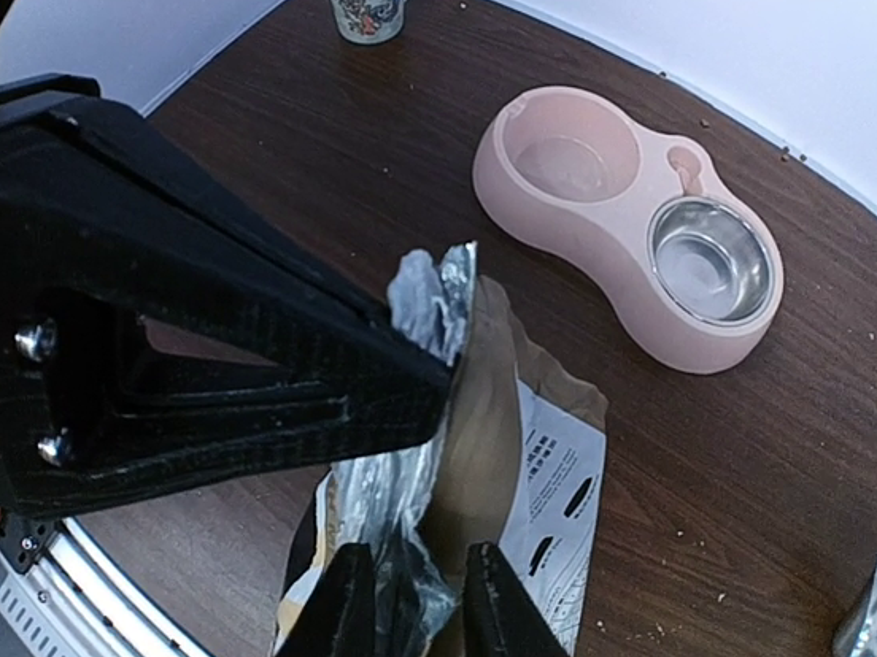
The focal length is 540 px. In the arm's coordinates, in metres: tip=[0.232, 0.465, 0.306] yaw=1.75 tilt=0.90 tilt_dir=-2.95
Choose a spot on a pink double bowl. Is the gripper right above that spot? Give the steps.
Pink double bowl: at (626, 200)
Spot straight below the gripper: (419, 565)
Error right in the picture: about 0.166 m
Error up in the picture: about 0.248 m
Picture right, in the arm's axes = (cos(yaw), sin(yaw)) = (cos(1.75), sin(1.75)) = (-0.178, 0.984)
Picture up, in the arm's axes = (-sin(yaw), cos(yaw)) = (-0.984, -0.178)
Move = error right * picture right + error up * picture up = 0.166 * (-0.178, 0.984) + 0.248 * (-0.984, -0.178) = (-0.274, 0.119) m
New position = tip + move = (0.232, 0.465) + (-0.274, 0.119) = (-0.042, 0.584) m
Length of the move = sqrt((-0.274)^2 + 0.119^2) = 0.299 m
Lined up (within 0.02 m)? 0.299 >= 0.02, so no
